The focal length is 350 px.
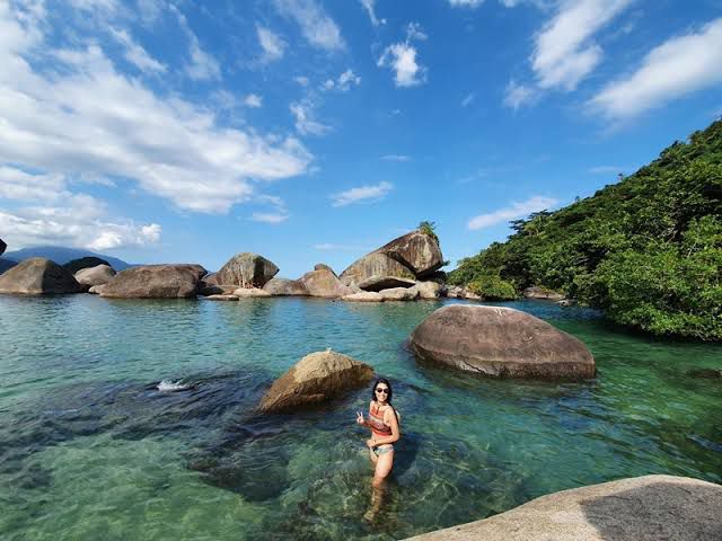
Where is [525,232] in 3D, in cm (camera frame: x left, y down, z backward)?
(-3265, -752, -6906)

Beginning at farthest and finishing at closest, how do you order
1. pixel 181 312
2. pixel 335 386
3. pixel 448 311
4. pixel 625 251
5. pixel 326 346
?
1. pixel 181 312
2. pixel 625 251
3. pixel 326 346
4. pixel 448 311
5. pixel 335 386

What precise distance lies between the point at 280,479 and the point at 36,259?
4329 cm

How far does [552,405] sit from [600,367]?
4.46m

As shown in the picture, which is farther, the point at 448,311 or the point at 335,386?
the point at 448,311

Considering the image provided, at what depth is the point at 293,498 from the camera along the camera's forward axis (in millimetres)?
4641

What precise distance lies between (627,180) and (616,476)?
64.9 m

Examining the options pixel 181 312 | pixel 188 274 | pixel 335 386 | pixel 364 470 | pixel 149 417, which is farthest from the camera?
pixel 188 274

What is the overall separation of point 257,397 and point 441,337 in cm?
608

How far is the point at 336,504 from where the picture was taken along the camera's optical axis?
14.9ft

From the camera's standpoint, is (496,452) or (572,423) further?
(572,423)

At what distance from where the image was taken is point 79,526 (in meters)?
4.05

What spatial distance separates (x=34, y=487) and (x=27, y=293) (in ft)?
122

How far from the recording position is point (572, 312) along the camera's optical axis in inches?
1049

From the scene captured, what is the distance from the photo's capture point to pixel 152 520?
420cm

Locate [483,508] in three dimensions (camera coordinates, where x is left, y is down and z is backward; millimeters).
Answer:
(-1585, 3090, -4496)

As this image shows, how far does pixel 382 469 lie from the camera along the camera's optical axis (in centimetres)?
503

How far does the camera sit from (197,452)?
574 centimetres

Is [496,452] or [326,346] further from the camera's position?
[326,346]

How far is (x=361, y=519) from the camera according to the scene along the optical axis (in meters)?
4.28

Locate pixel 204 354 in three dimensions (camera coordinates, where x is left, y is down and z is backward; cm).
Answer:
(558, 300, -1240)

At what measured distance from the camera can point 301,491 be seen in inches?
188

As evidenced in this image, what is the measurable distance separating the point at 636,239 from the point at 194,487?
22.7 m
